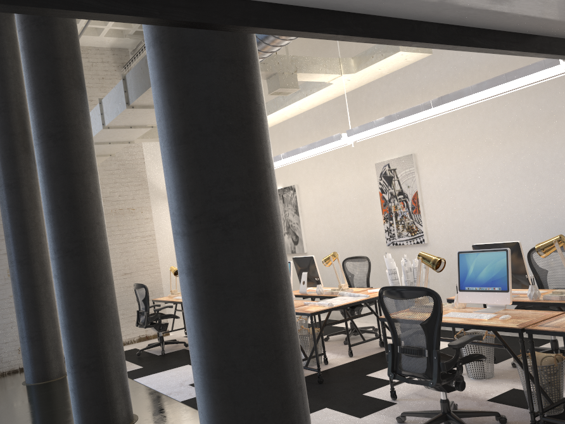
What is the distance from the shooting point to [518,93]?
19.8ft

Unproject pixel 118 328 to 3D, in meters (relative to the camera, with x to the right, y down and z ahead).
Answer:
(-1.54, 1.09, 5.26)

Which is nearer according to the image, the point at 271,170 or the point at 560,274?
the point at 271,170

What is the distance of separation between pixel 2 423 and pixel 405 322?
14.8 feet

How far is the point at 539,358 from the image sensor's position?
13.5 feet

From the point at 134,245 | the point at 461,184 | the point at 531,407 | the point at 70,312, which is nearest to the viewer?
the point at 531,407

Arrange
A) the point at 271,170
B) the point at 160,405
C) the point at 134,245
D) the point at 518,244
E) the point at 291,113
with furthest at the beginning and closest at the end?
1. the point at 134,245
2. the point at 291,113
3. the point at 160,405
4. the point at 518,244
5. the point at 271,170

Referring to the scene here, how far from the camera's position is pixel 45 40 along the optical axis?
5130 mm

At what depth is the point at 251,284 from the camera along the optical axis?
2.47 meters

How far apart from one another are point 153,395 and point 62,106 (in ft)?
10.4

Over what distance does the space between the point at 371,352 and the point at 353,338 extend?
0.90 m

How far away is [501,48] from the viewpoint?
2.38 metres

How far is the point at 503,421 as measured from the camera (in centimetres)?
389

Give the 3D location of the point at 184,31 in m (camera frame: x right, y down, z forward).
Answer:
(-0.43, -0.79, 2.49)

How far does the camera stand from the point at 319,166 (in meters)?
9.12

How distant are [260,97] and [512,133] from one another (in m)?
4.38

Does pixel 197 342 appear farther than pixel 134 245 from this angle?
No

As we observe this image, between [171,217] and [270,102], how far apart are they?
4962 millimetres

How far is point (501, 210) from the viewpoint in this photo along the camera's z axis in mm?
6347

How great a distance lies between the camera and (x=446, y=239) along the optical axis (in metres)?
7.06

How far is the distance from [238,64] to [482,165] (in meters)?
4.69

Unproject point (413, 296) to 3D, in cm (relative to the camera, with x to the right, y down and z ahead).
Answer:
(88, 57, 375)

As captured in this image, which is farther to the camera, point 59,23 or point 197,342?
point 59,23
